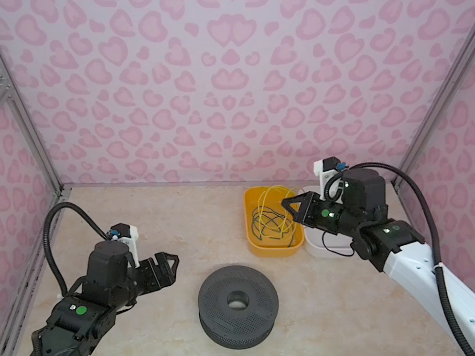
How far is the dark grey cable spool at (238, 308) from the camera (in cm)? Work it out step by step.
Endpoints: (196, 308), (279, 308)
Actual span ≈ 20.3 cm
Span in the image = 279 - 196 = 83 px
Focal length ≈ 360 px
Distance from the camera = focal length · actual span / span in the image = 360 · 20.3 / 83 = 88.0 cm
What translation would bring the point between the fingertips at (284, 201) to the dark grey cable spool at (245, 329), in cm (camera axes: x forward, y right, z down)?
4.0, -8.2, 29.7
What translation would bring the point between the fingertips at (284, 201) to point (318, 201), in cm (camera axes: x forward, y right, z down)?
-9.1, 5.0, 0.2
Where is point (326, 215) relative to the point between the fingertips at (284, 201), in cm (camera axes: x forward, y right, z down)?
-11.4, 5.7, 3.1
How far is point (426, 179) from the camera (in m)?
1.13
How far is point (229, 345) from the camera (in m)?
0.88
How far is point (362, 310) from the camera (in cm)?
93.8
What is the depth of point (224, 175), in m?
1.25
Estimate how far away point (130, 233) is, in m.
0.71
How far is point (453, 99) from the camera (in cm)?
98.8
